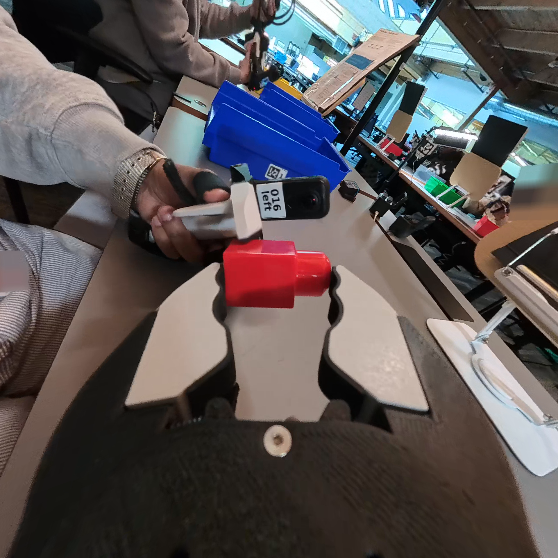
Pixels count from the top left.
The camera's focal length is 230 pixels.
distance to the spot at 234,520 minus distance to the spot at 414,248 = -0.651 m
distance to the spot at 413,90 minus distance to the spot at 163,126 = 1.703 m
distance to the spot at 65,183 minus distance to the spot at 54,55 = 0.418 m
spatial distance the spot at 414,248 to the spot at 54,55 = 1.298 m
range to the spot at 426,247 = 2.947 m
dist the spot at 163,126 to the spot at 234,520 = 0.586 m
